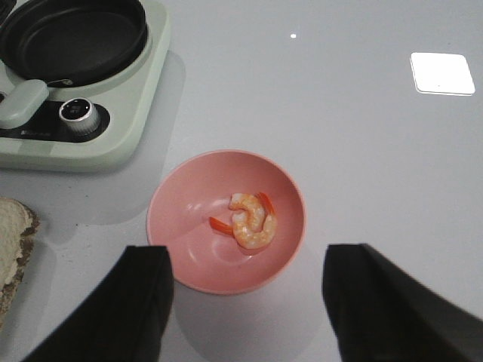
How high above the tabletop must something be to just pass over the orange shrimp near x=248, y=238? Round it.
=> 0.02 metres
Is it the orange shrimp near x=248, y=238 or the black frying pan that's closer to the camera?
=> the orange shrimp
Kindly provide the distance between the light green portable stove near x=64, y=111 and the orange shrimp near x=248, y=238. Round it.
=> 0.21 metres
